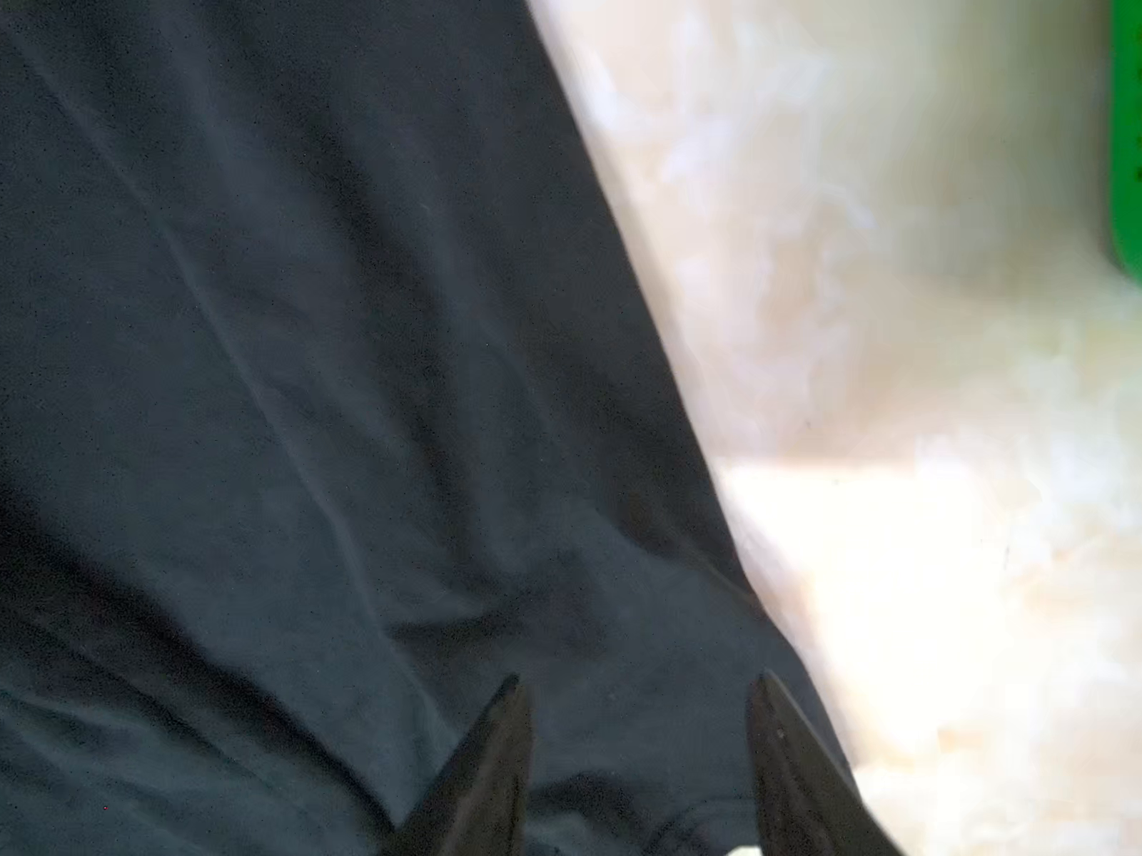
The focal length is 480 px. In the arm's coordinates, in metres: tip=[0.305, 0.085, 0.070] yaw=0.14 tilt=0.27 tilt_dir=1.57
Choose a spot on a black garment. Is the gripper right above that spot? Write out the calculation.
Black garment: at (333, 474)
Going straight down, the gripper lands at: (624, 564)
Gap right in the picture ≈ -0.082 m
Gap up in the picture ≈ 0.030 m
Picture right, in the arm's axes = (cos(yaw), sin(yaw)) = (cos(0.14), sin(0.14)) = (0.990, 0.140)
Picture up, in the arm's axes = (-sin(yaw), cos(yaw)) = (-0.140, 0.990)
Move = gap right * picture right + gap up * picture up = -0.082 * (0.990, 0.140) + 0.030 * (-0.140, 0.990) = (-0.085, 0.018) m
Goal = tip + move = (0.305, 0.085) + (-0.085, 0.018) = (0.220, 0.103) m
Distance to move = sqrt((-0.085)^2 + 0.018^2) = 0.087 m
Lined up (within 0.02 m)? 0.087 >= 0.02, so no
